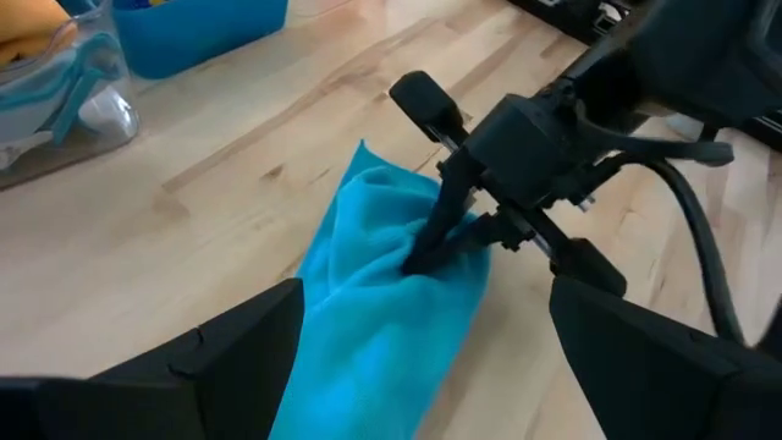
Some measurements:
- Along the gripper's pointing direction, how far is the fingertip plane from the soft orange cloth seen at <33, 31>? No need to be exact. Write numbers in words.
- Seventeen centimetres
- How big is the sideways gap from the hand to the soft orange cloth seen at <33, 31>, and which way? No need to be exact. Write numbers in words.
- Twenty-three centimetres left
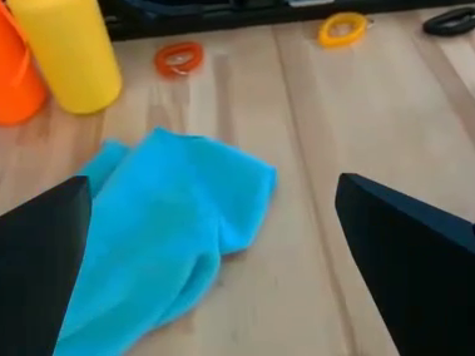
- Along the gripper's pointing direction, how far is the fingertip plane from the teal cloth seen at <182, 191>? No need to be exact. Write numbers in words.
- Seventeen centimetres
